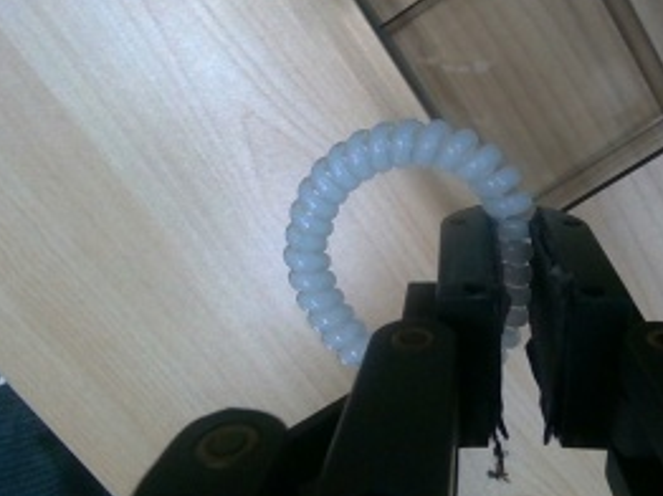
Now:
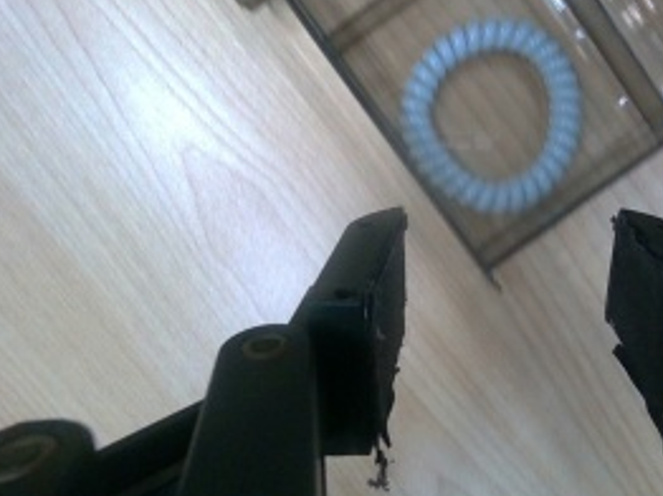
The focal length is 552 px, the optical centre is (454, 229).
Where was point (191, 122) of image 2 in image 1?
[251, 91]
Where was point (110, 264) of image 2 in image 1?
[178, 215]
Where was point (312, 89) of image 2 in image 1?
[362, 66]
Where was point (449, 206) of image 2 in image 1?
hidden
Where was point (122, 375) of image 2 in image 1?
[189, 311]
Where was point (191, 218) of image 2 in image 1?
[250, 178]
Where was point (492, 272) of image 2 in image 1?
hidden
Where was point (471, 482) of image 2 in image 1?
hidden
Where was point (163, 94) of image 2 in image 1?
[226, 64]
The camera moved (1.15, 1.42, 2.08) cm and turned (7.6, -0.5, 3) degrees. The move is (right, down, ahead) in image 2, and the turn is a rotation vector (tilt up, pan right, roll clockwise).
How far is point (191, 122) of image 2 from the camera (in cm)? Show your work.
Match in image 1: (251, 91)
Lens distortion: small
Corrected for the turn = (251, 91) rotated by (-7.6, 0.5, -3) degrees = (256, 177)
Shift in x = 256 - 191 = 65 px
Pixels from centre = 256 - 454 = -198 px
Depth = (focal length * move right - pixels from centre * move ahead) / shift = (552 * 1.15 - (-198) * 2.08) / 65 = (634.8 - (-411.84)) / 65 = 1046.64 / 65 = 16.1 cm
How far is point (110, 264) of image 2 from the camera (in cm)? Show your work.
Match in image 1: (178, 215)
Lens distortion: small
Corrected for the turn = (178, 215) rotated by (-7.6, 0.5, -3) degrees = (184, 303)
Shift in x = 184 - 110 = 74 px
Pixels from centre = 184 - 454 = -270 px
Depth = (focal length * move right - pixels from centre * move ahead) / shift = (552 * 1.15 - (-270) * 2.08) / 74 = (634.8 - (-561.6)) / 74 = 1196.4 / 74 = 16.2 cm
